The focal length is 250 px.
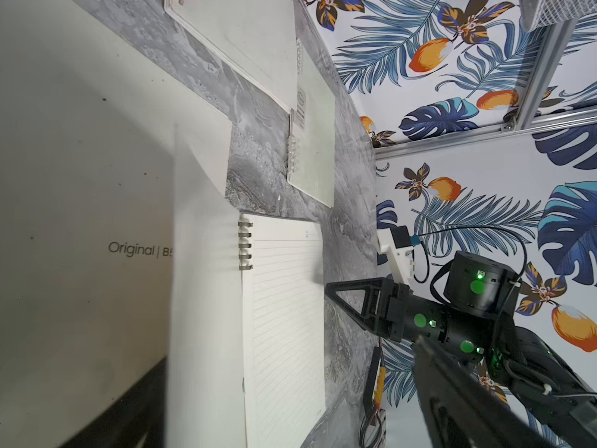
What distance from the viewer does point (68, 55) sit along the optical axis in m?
0.14

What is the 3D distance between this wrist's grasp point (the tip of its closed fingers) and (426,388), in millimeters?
42

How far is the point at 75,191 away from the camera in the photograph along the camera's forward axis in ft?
0.46

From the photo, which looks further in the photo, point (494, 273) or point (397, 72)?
point (397, 72)

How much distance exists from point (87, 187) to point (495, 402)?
198 millimetres

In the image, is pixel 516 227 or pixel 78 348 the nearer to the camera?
pixel 78 348

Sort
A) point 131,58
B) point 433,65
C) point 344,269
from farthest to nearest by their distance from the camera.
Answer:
1. point 433,65
2. point 344,269
3. point 131,58

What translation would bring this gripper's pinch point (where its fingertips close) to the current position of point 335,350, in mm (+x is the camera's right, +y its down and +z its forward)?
(60, 153, 336)

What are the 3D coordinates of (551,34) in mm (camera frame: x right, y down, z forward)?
(451, -316, 412)

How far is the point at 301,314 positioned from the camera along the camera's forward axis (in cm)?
34.2

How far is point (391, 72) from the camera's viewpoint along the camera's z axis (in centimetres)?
57.2

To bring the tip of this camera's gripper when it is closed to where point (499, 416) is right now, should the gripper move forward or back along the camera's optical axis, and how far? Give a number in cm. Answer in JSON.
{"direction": "back", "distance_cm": 3.7}

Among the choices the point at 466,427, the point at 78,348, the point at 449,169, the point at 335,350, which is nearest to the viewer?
the point at 466,427

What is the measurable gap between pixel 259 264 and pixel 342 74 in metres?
0.52

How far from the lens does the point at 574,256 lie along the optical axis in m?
0.56

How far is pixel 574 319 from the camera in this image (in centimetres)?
54.5

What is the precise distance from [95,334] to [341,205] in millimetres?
421

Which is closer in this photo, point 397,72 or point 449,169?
point 397,72

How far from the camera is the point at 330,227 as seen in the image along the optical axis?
44.5cm

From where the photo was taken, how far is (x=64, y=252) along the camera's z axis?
137 mm

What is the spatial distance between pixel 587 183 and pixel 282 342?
80.8cm

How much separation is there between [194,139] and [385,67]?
0.53 meters

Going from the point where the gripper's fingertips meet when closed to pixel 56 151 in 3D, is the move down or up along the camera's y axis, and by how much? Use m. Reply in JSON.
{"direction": "up", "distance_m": 0.082}

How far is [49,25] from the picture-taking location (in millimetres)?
134

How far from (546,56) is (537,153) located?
11.12 inches

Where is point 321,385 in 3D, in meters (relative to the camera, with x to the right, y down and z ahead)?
(0.034, 0.222, 0.380)

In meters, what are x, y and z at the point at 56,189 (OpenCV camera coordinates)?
(-0.126, -0.017, 0.135)
